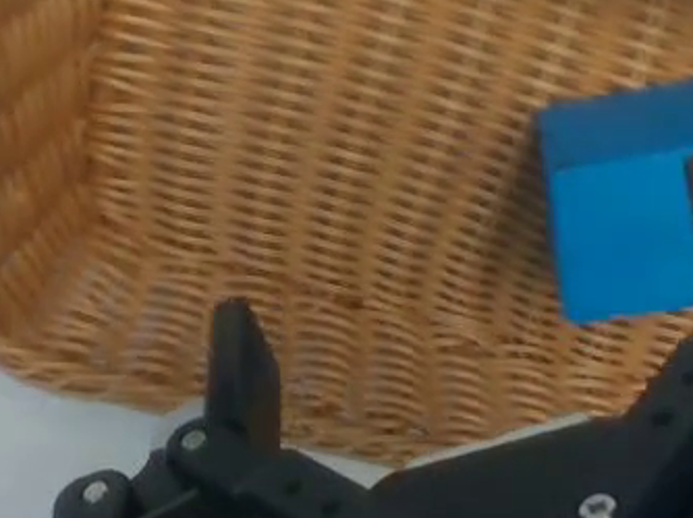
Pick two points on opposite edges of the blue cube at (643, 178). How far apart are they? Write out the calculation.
Physical span ~ 6.8 cm
Endpoints: (631, 90), (662, 312)
Span in the image = sqrt((662 - 631)**2 + (312 - 90)**2) = 224 px
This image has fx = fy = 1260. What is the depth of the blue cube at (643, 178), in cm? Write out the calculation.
Distance = focal length * physical span / span in the image = 1260 * 6.8 / 224 = 38.2 cm
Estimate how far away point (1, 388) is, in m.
0.478
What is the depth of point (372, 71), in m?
0.386
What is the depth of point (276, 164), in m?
0.405
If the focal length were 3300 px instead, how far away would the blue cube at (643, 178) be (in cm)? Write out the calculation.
Distance = focal length * physical span / span in the image = 3300 * 6.8 / 224 = 100.2 cm
